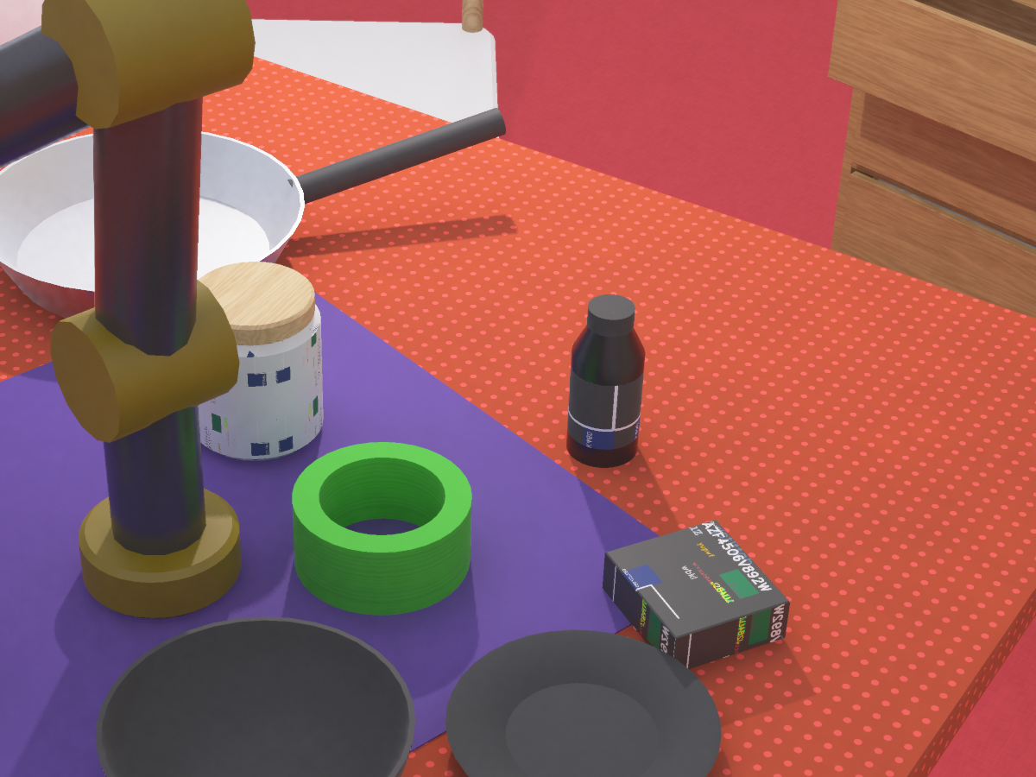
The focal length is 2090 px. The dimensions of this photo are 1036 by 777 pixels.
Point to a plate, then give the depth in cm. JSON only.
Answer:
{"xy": [582, 710], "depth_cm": 117.0}

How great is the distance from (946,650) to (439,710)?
30.4 centimetres

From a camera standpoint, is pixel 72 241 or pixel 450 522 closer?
pixel 450 522

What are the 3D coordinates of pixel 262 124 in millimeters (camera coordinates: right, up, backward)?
(-213, 220, -1737)

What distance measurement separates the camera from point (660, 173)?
341.8cm

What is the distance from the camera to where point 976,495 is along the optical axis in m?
1.35

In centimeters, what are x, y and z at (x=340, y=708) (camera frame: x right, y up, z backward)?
(-9.7, -17.5, -114.3)

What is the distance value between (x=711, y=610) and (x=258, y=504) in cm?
30.3

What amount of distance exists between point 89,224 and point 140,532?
17.36 inches

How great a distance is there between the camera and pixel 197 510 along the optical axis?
1.22 metres

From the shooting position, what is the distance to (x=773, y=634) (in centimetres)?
122.4

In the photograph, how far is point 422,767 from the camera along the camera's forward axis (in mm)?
1137

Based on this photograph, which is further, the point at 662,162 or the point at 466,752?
the point at 662,162

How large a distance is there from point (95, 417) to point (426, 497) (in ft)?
0.74

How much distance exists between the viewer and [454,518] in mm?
1237

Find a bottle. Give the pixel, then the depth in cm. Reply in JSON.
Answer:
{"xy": [606, 385], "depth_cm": 132.7}

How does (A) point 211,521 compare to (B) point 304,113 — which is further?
(B) point 304,113

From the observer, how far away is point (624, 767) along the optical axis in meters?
1.14

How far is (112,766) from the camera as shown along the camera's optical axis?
42.31 inches
